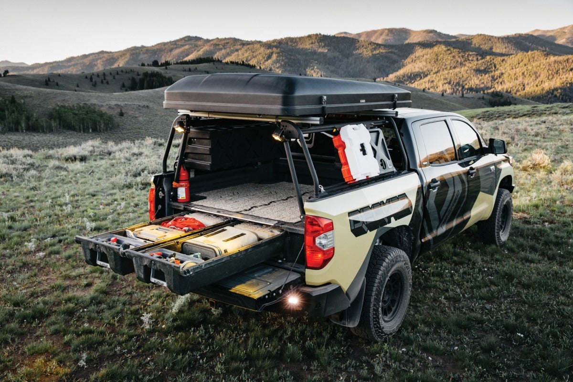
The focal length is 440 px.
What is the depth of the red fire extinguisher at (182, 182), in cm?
465.2
